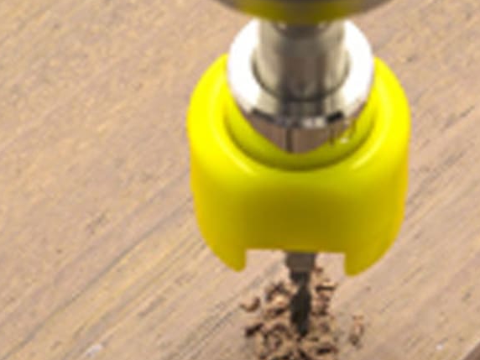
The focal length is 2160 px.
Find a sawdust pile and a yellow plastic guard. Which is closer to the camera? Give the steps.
Sawdust pile: at (288, 340), depth ~ 33.6 cm
Yellow plastic guard: at (298, 184), depth ~ 30.0 cm
Comparison: 30.0 < 33.6
Closer to the camera: yellow plastic guard
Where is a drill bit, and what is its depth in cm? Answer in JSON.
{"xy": [303, 286], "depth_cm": 32.9}
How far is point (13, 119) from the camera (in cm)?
35.4
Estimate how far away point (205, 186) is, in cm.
30.7
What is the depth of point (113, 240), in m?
0.34
